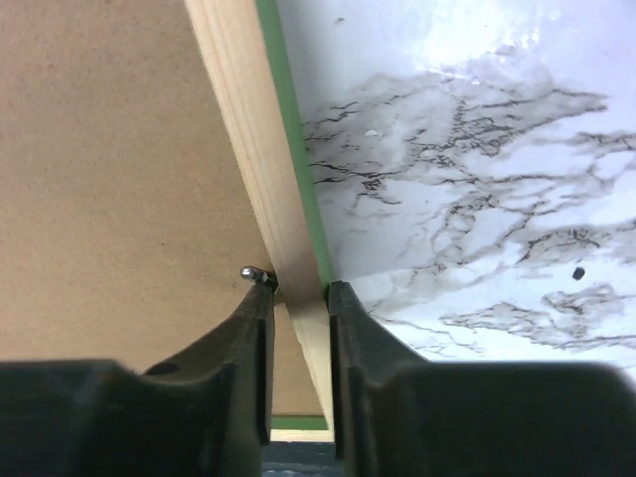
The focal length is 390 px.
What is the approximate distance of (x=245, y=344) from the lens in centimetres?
8.7

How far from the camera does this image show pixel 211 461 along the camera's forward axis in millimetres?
66

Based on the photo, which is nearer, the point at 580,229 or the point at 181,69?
the point at 181,69

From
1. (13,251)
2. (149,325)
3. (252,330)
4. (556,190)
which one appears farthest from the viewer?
(149,325)

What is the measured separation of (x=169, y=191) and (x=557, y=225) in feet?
0.43

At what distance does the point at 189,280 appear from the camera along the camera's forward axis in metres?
0.16

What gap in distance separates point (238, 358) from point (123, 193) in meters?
0.08

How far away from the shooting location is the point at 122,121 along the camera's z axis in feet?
0.37

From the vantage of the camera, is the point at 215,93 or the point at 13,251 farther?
the point at 13,251

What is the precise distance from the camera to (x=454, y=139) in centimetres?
11.5

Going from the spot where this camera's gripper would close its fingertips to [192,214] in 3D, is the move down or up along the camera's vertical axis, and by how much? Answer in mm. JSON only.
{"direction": "up", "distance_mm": 29}

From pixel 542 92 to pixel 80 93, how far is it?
12.8 centimetres

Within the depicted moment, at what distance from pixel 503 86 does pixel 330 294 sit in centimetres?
8.1

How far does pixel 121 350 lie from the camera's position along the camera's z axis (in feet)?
0.64

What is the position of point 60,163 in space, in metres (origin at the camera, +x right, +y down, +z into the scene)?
(-0.085, -0.025, 0.125)

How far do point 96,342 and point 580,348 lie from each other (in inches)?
9.11

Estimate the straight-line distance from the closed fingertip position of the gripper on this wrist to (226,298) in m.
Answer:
0.04

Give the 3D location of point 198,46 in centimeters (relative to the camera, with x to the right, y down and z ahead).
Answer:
(-3.1, -5.0, 9.9)

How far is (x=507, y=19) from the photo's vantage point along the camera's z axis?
0.09m

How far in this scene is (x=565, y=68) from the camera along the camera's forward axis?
100mm

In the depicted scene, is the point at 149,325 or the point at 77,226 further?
the point at 149,325

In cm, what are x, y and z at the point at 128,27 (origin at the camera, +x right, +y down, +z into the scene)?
(-4.9, -5.4, 9.8)

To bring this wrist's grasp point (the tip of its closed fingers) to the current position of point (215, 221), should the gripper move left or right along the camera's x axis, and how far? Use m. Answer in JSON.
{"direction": "left", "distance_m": 0.031}

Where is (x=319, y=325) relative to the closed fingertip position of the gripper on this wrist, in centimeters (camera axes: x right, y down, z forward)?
(0.6, 1.3, 0.2)

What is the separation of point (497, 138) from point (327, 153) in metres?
0.05

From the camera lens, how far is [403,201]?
0.430 ft

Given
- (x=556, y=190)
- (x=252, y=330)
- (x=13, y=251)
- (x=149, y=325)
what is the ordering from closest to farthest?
(x=252, y=330) < (x=556, y=190) < (x=13, y=251) < (x=149, y=325)
